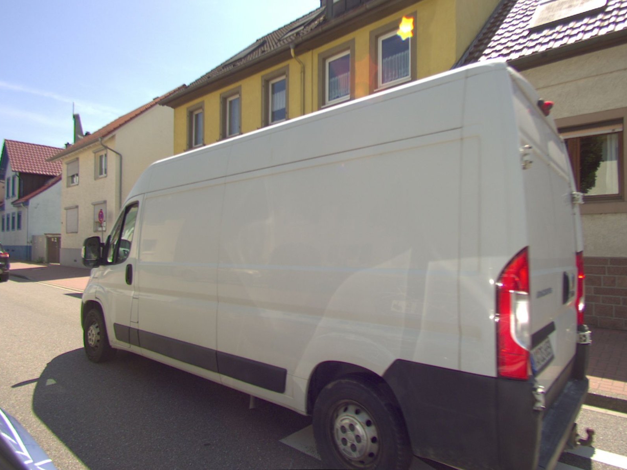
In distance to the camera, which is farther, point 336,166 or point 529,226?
point 336,166

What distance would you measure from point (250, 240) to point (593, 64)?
2257mm

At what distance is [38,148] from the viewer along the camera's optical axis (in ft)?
115

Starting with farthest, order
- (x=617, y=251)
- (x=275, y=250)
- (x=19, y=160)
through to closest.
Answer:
1. (x=19, y=160)
2. (x=275, y=250)
3. (x=617, y=251)

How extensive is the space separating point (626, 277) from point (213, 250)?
2715mm

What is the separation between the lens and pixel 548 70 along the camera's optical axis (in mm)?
1772

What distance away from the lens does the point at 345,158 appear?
2491 mm

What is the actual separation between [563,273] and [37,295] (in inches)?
564

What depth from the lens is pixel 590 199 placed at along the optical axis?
5.22ft

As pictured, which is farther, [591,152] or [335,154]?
[335,154]

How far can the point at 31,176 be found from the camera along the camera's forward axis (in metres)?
32.6

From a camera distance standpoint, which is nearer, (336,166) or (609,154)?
(609,154)

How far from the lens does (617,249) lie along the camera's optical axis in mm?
1509

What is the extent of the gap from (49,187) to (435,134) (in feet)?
118

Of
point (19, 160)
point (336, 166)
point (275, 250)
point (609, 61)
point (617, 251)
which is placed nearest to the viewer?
point (617, 251)

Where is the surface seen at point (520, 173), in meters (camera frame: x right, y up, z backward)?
(0.96, 0.27, -1.78)

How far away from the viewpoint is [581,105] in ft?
5.40

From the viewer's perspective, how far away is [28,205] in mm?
29844

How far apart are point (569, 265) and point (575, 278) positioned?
61 millimetres

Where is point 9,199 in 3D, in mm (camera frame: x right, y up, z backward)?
(-25767, 2928, -33741)

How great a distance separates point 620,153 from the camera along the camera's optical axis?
154 centimetres

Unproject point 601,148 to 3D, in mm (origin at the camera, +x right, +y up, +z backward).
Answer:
(1192, 348, -1591)

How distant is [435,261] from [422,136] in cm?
68
